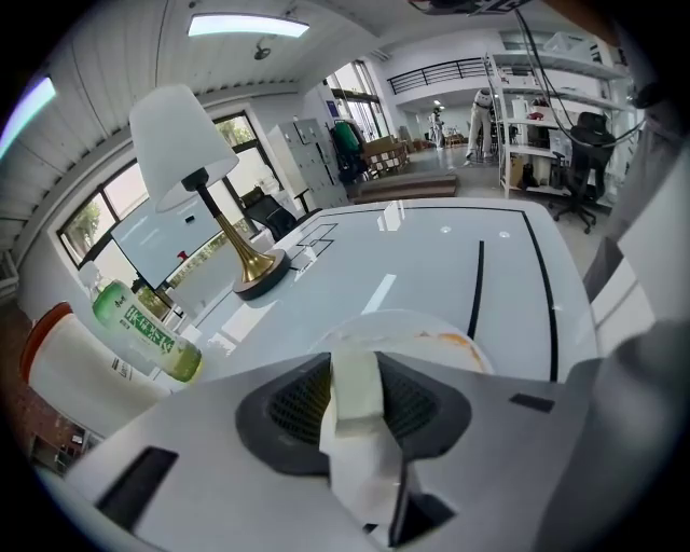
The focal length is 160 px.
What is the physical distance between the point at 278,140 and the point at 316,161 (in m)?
0.756

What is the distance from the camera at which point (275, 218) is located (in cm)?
160.9

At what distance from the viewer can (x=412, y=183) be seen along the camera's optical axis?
2.511 m

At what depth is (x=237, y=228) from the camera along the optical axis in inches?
96.25

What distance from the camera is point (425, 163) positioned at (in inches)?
124.74

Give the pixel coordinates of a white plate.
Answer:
(426,327)

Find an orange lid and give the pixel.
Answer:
[40, 335]

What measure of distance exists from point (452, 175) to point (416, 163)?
1655 mm

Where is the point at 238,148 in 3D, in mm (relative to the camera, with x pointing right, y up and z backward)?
(-1882, 2229, -2072)

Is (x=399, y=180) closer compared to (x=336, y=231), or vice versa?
(x=336, y=231)

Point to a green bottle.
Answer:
(146, 336)

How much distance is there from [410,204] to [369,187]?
3283 mm

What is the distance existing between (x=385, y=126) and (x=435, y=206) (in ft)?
25.416

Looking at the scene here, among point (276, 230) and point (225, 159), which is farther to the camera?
point (276, 230)

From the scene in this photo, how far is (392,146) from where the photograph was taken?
2.792 m

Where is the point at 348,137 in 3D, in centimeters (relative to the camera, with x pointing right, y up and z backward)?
(3.5, 304.5, -292.2)

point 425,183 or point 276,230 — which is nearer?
point 276,230

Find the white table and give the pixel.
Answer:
[430,248]

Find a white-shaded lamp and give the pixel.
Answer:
[178, 146]

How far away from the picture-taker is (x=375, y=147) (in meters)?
2.971

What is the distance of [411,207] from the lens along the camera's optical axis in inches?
12.87

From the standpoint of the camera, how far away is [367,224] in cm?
33.4
